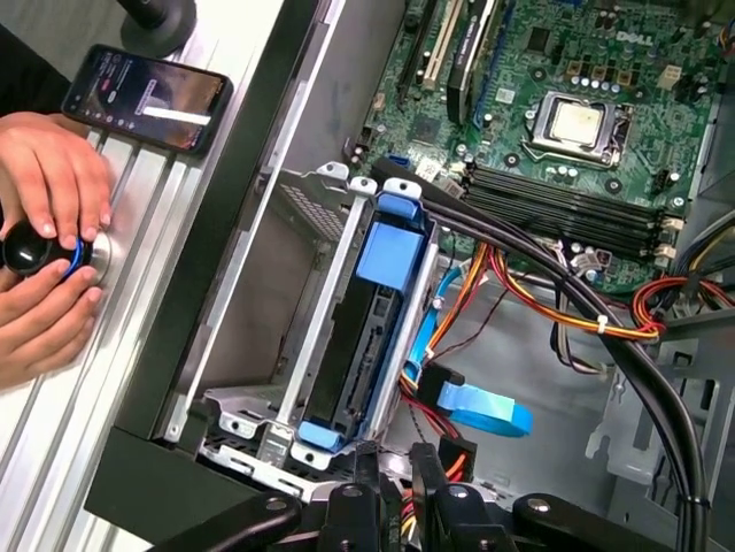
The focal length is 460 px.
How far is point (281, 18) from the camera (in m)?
0.21
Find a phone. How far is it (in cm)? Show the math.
Pixel: (144, 93)
Opposite edges: (135, 138), (158, 59)
Size in the image = sqrt((158 - 135)^2 + (138 - 59)^2) = 82 px
True size ≈ 8.0 cm
Depth = focal length * true size / size in the image = 460 * 8.0 / 82 = 44.9 cm
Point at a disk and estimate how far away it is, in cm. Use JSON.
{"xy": [381, 246], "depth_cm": 20.1}
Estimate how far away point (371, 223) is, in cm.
20.7
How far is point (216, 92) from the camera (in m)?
0.40
